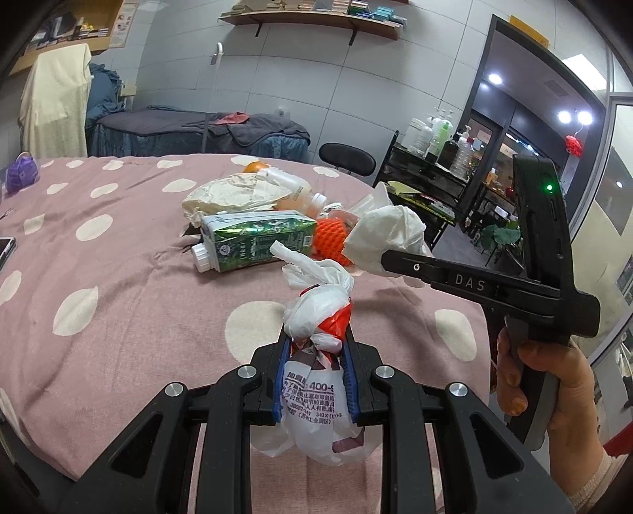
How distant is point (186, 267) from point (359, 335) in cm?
18.1

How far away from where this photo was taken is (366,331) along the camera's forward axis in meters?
0.21

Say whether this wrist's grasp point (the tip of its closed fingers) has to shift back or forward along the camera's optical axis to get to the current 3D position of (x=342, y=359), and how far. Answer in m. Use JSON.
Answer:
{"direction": "back", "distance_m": 0.037}

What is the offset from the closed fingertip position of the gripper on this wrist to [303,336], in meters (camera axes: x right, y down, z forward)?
(-0.006, -0.005, -0.030)

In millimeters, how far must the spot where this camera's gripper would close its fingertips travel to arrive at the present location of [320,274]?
32

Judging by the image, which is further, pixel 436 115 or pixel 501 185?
pixel 501 185

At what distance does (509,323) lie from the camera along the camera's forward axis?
0.12 meters

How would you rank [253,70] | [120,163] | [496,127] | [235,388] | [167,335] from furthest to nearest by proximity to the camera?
1. [496,127]
2. [253,70]
3. [120,163]
4. [167,335]
5. [235,388]

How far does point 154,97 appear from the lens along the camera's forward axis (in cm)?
154.3

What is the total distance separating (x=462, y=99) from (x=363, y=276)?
4.347ft

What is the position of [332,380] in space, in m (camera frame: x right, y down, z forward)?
(0.006, 0.044, 0.087)

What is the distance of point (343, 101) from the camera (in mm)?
1173

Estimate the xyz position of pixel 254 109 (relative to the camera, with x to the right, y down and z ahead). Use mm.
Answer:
(-428, -1058, 1363)

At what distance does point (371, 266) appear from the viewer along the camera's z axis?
212 millimetres

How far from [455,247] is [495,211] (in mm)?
1030

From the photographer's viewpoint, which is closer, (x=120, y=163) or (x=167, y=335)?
(x=167, y=335)

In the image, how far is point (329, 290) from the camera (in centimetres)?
11.5

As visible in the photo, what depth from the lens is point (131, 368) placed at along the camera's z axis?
0.13 metres

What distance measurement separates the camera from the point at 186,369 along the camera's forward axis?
0.14 meters

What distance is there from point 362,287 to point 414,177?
0.76 metres

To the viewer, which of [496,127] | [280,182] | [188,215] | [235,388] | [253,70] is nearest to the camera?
[235,388]

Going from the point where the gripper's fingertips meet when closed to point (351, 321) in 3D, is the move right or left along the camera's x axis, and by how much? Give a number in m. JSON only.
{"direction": "right", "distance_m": 0.030}

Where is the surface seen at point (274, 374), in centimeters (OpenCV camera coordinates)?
(-1.5, 3.9, 7.9)

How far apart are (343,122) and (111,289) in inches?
55.77

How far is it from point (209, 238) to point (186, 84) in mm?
2163

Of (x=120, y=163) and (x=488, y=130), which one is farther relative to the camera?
(x=488, y=130)

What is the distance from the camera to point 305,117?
4.249 ft
